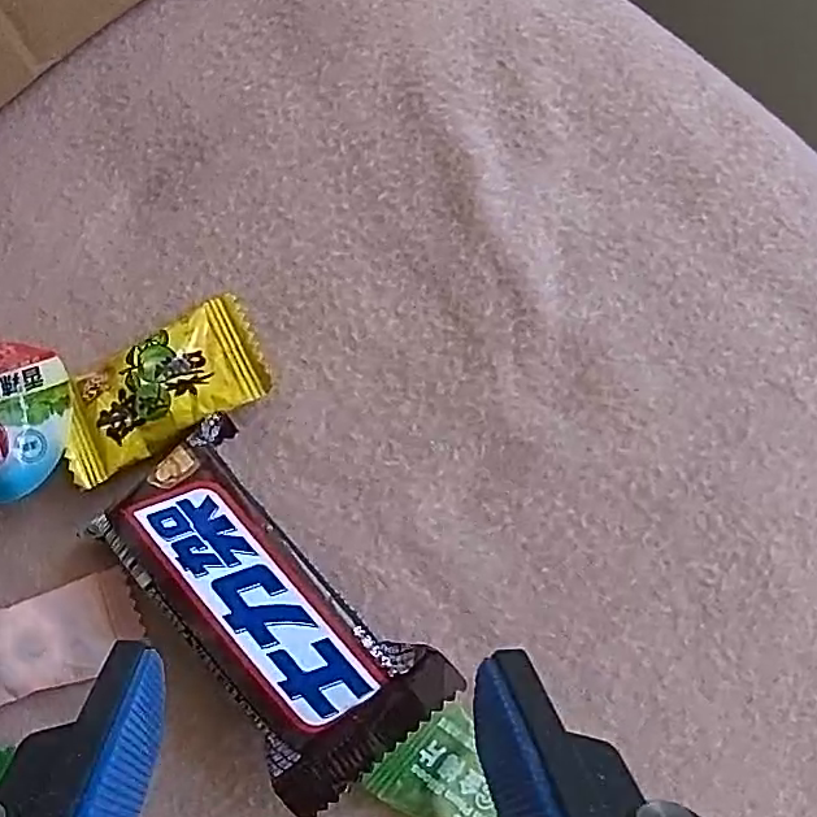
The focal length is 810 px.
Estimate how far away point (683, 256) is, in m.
0.168
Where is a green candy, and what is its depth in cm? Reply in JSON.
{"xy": [443, 794], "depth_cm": 14.9}
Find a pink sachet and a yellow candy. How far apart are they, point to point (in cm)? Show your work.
Pink sachet: pixel (33, 651), depth ≈ 16.7 cm
Yellow candy: pixel (163, 394), depth ≈ 16.8 cm
Gap across the image ≈ 6.3 cm
Depth gap = 16.8 - 16.7 = 0.1 cm
Distance = √(gap across the image² + depth gap²) = √(6.3² + 0.1²) = 6.3 cm
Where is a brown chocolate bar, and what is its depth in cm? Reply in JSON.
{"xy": [266, 638], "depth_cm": 14.6}
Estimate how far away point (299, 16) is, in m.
0.193
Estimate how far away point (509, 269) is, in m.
0.170
